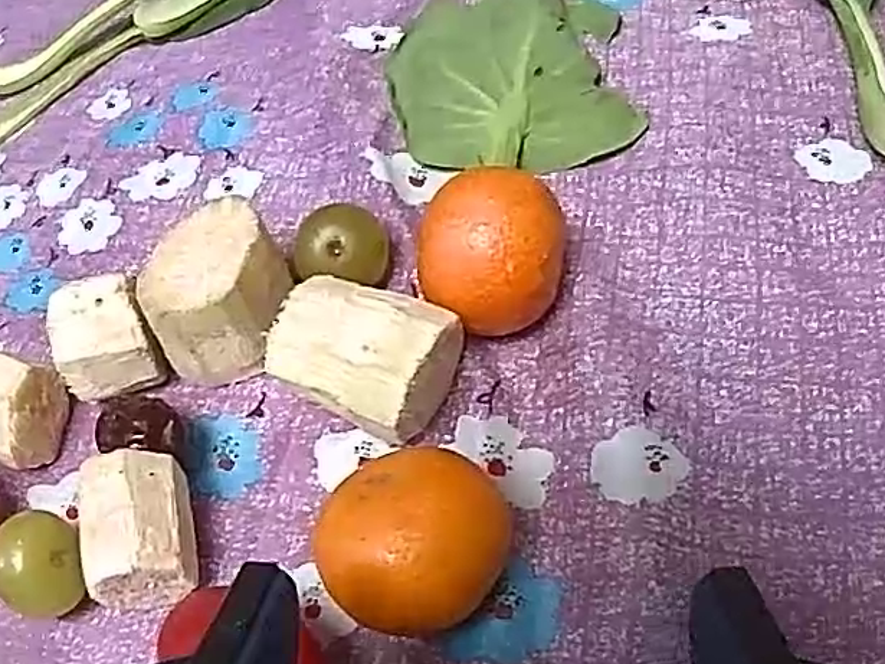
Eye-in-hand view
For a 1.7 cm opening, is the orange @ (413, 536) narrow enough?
No.
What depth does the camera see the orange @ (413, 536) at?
About 14.7 cm.
